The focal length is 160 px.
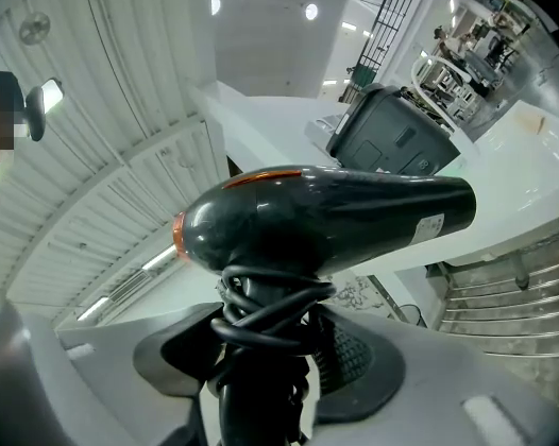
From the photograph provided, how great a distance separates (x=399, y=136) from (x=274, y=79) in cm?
557.9

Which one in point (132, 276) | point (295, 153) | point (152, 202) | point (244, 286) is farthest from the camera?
point (132, 276)

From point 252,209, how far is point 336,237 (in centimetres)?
5.1

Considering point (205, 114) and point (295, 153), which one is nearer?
point (295, 153)

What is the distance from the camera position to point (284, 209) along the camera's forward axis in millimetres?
88

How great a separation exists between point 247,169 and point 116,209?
1.942 metres

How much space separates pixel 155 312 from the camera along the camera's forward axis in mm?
2950

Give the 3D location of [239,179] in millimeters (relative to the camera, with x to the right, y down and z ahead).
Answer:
(-25, -27, 97)

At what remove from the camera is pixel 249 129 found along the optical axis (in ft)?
3.318

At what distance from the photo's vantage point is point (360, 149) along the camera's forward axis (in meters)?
0.864

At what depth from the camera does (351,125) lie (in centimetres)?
82.8

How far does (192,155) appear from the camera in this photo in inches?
80.12

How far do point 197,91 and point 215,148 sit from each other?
2.710 feet

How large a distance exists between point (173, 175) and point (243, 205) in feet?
8.430

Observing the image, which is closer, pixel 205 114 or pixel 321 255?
pixel 321 255

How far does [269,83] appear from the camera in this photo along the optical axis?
13.935 ft

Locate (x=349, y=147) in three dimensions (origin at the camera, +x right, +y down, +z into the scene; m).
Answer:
(0.438, -0.470, 0.915)

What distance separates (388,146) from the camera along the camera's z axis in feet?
2.424

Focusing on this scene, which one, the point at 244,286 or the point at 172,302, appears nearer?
the point at 244,286

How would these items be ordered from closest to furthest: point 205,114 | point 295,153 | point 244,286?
point 244,286 < point 295,153 < point 205,114

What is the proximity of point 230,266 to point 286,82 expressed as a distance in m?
6.674

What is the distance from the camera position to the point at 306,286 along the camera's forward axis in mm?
95

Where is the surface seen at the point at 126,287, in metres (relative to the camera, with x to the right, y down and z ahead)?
(-3.505, 1.516, 2.654)
